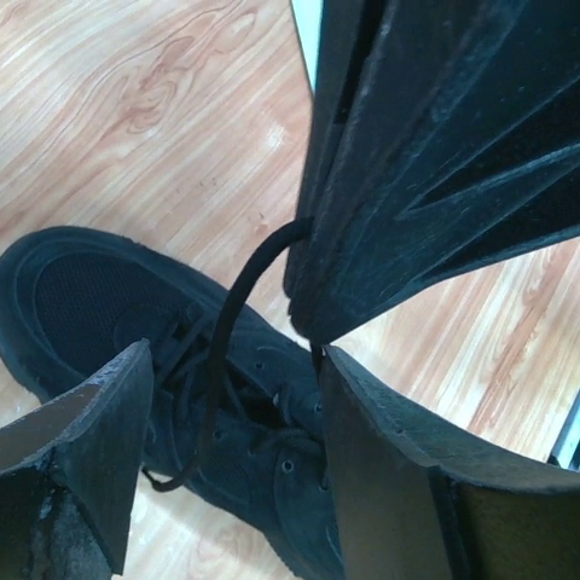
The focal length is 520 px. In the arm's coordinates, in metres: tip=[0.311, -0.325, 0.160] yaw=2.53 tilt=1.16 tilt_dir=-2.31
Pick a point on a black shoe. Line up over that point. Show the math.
Black shoe: pixel (87, 295)
Where the gripper would land: (236, 356)
Gap right in the picture ~ -0.041 m
Gap up in the picture ~ 0.035 m
Picture right, in the arm's axes = (cos(yaw), sin(yaw)) = (cos(2.53), sin(2.53)) = (-0.819, 0.574)
Picture up, in the arm's axes = (-sin(yaw), cos(yaw)) = (-0.574, -0.819)
Move = gap right * picture right + gap up * picture up = -0.041 * (-0.819, 0.574) + 0.035 * (-0.574, -0.819) = (0.013, -0.052) m
Target = tip + move = (0.311, -0.325) + (0.013, -0.052) = (0.324, -0.377) m
Distance to move = sqrt(0.013**2 + (-0.052)**2) = 0.054 m
Already lined up (within 0.02 m)? 0.054 >= 0.02, so no
